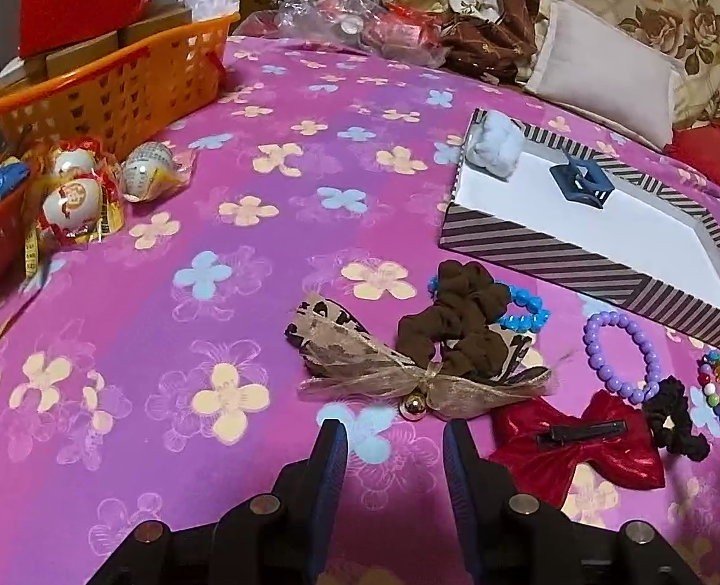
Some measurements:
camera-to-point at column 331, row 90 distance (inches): 18.6
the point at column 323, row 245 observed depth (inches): 10.2
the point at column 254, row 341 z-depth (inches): 8.0
